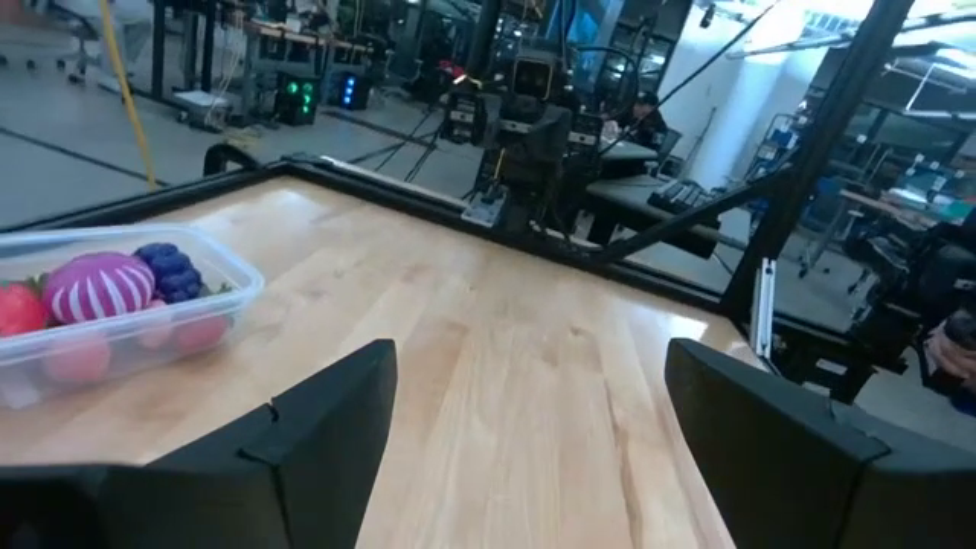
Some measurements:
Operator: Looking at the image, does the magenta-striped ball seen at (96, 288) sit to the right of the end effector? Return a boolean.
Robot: False
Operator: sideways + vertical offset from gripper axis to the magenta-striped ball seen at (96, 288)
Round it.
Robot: Left by 25 centimetres / down by 5 centimetres.
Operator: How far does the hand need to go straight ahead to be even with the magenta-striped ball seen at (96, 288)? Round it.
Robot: 17 centimetres.
